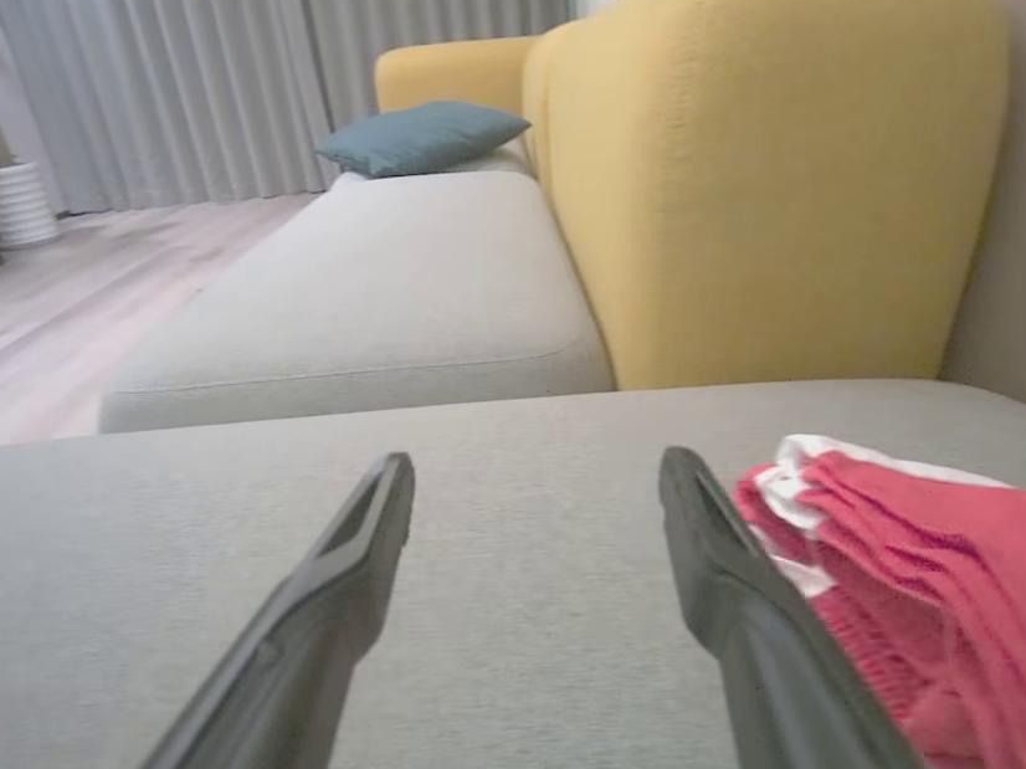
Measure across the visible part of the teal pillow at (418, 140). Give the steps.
Actual size ≈ 53.5 cm
Opposite edges: (331, 160), (518, 118)
Size in the image = √((518 - 331)² + (160 - 118)²) = 192 px
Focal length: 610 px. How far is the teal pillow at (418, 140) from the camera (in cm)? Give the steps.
Distance from the camera = focal length · actual size / size in the image = 610 · 53.5 / 192 = 170.0 cm
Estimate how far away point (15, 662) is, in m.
0.267
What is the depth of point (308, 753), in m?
0.066
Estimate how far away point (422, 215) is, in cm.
108.9
